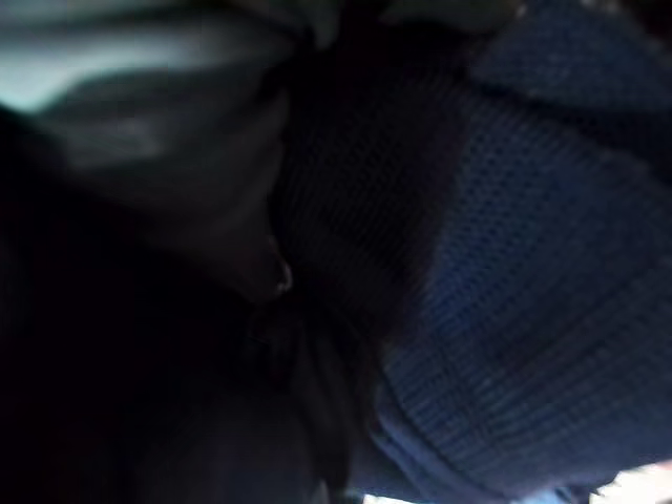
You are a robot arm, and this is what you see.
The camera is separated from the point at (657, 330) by 6.6 centimeters.
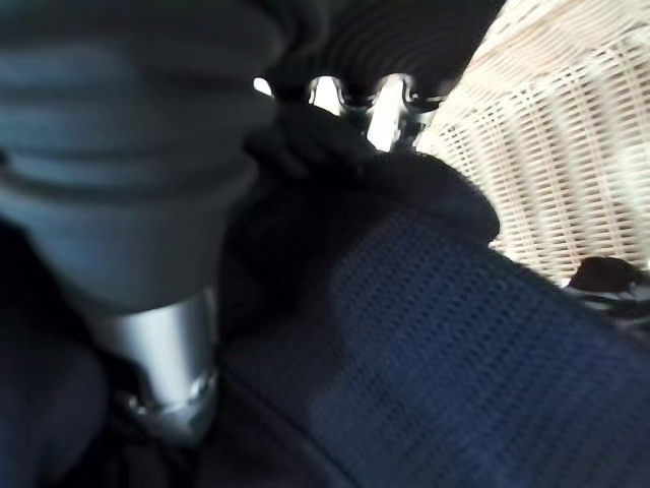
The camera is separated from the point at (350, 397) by 7.4 centimeters.
